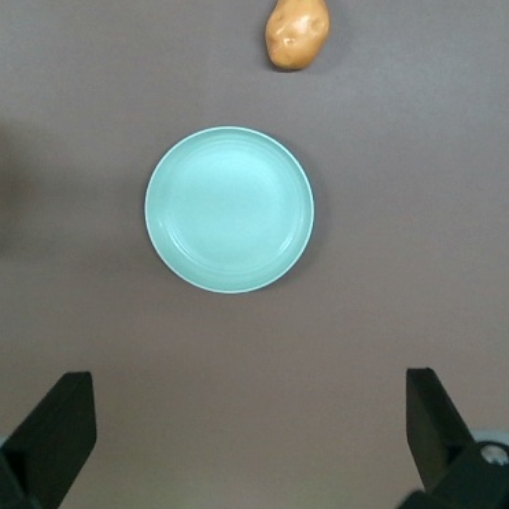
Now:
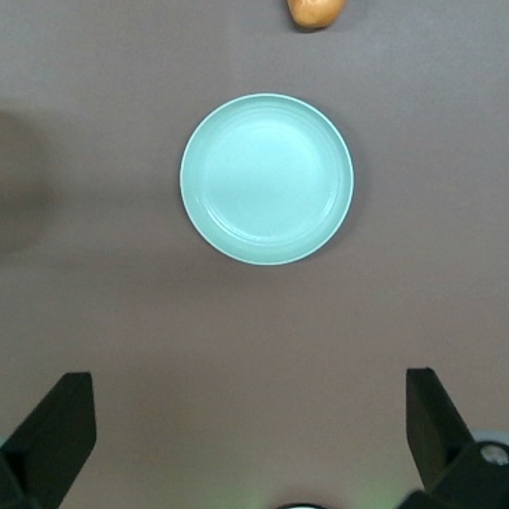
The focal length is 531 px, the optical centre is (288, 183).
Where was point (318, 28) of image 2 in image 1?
[293, 69]
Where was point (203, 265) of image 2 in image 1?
[160, 287]
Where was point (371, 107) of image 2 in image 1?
[337, 149]
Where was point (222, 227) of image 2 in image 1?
[183, 251]
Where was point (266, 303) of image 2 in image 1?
[219, 330]
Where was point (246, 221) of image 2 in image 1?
[206, 248]
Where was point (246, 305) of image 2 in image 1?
[199, 329]
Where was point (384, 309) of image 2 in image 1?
[334, 345]
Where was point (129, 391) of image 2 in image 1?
hidden
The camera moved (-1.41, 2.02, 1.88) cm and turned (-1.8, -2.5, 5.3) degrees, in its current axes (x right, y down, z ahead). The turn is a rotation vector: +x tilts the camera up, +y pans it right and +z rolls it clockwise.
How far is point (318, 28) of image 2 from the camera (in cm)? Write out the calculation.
Same point in image 1: (293, 69)
Lens distortion: small
With the camera's turn undone = (293, 69) rotated by (1.8, 2.5, -5.3) degrees = (305, 50)
Shift in y = 50 - 28 = 22 px
Pixels from centre = 50 - 183 = -133 px
Depth = (focal length × move down - pixels from centre × move ahead) / shift = (531 × 2.02 - (-133) × 1.88) / 22 = (1072.62 - (-250.04)) / 22 = 1322.66 / 22 = 60.1 cm
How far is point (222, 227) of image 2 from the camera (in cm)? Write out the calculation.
Same point in image 1: (183, 251)
Lens distortion: small
With the camera's turn undone = (183, 251) rotated by (1.8, 2.5, -5.3) degrees = (213, 242)
Shift in y = 242 - 227 = 15 px
Pixels from centre = 242 - 183 = 59 px
Depth = (focal length × move down - pixels from centre × move ahead) / shift = (531 × 2.02 - 59 × 1.88) / 15 = (1072.62 - 110.92) / 15 = 961.7 / 15 = 64.1 cm
